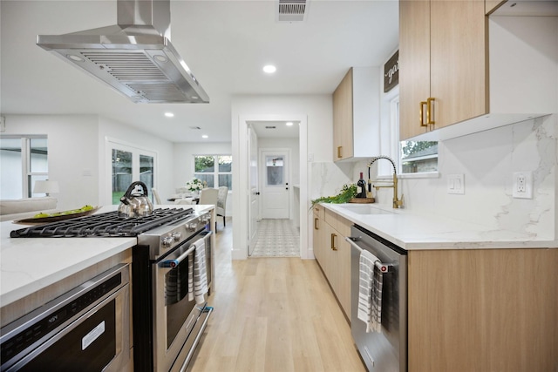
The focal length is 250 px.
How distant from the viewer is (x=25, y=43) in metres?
2.40

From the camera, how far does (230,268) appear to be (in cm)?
324

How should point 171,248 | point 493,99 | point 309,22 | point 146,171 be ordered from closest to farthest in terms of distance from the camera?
point 493,99 → point 171,248 → point 309,22 → point 146,171

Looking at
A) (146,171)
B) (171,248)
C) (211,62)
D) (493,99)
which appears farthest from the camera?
(146,171)

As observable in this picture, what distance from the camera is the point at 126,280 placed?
3.48 feet

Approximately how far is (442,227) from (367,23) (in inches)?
66.9

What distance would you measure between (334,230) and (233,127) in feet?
6.89

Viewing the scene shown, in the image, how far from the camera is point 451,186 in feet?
5.26

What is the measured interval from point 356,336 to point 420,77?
1601mm

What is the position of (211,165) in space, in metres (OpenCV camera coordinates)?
(-2.25, -0.70, 8.45)

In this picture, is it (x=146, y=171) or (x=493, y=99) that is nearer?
(x=493, y=99)

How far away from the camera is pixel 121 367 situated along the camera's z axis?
1011 millimetres

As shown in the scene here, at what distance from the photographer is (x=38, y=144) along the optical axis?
5.25 meters

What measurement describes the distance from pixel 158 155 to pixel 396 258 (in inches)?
304

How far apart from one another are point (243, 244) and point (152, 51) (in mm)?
2755

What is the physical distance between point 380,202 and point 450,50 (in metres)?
1.75

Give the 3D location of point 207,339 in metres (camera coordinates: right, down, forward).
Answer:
(-0.51, 1.10, 1.81)

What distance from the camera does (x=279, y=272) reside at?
10.2ft

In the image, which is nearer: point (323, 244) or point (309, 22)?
point (309, 22)

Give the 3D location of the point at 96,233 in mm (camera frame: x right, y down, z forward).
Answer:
(-792, 204, 1101)

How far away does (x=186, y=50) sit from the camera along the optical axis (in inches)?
97.3

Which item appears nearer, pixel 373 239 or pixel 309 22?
pixel 373 239

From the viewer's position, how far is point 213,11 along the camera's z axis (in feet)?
6.23
